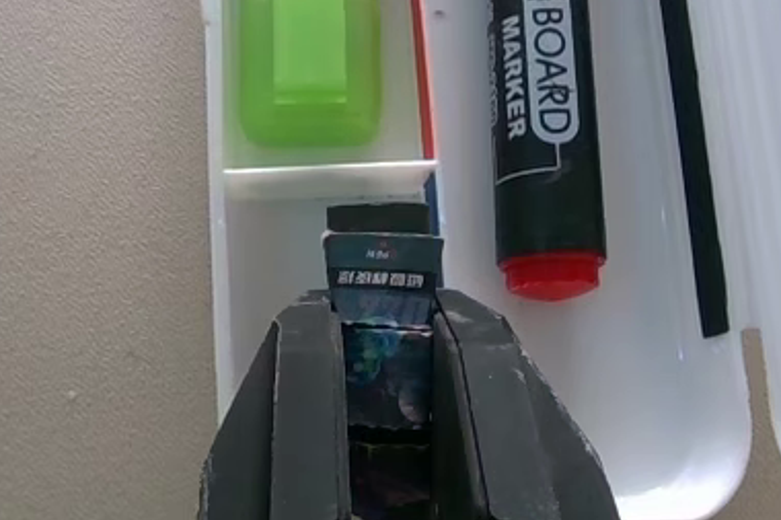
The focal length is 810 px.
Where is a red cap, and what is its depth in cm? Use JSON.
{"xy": [543, 274], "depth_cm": 13.5}
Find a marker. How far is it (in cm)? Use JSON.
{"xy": [539, 31], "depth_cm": 13.9}
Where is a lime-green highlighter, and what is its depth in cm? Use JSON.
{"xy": [311, 5], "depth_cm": 14.4}
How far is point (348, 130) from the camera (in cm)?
14.1
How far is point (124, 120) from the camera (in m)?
0.155
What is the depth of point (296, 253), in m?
0.144
